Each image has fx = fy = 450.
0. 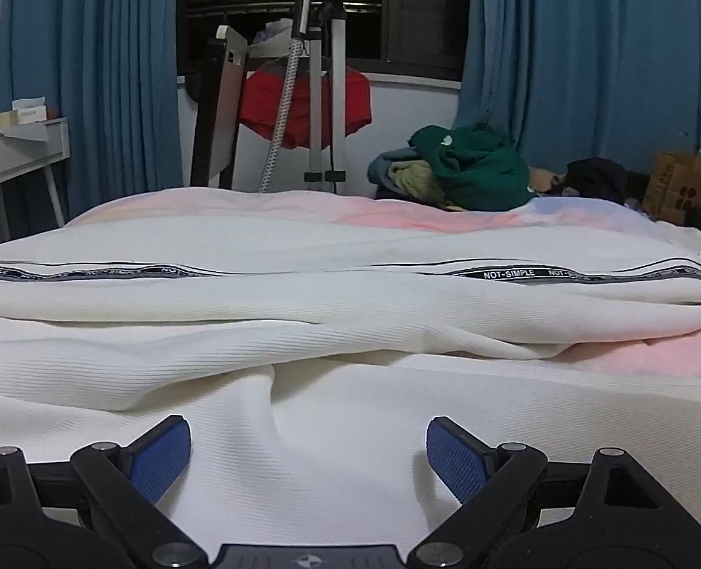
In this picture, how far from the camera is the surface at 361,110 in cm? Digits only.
138
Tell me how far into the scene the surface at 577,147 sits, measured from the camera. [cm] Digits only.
169
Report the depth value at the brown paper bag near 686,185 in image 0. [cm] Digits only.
142
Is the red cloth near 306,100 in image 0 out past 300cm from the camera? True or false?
false
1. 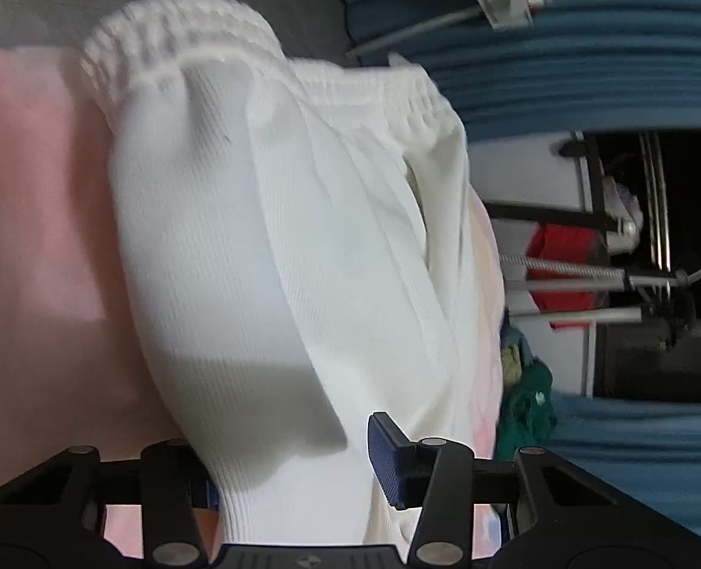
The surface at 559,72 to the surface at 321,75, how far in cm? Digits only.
182
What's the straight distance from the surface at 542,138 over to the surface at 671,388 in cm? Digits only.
130
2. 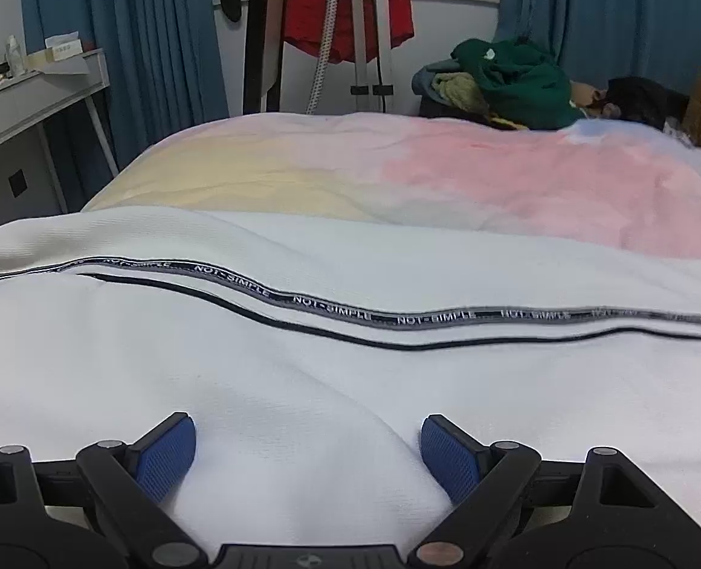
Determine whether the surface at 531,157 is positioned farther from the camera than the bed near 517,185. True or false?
true
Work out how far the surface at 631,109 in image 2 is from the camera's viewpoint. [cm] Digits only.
123
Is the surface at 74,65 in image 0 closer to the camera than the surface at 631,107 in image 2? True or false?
false
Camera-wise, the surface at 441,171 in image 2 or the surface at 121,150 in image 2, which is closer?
surface at 441,171 in image 2
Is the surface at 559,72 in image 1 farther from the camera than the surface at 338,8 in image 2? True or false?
true
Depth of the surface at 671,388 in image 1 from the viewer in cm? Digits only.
170
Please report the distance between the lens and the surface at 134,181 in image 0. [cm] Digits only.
176
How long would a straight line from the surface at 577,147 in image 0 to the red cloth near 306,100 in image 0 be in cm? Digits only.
116
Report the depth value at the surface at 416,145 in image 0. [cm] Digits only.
154
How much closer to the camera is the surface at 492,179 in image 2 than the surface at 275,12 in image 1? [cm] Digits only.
96
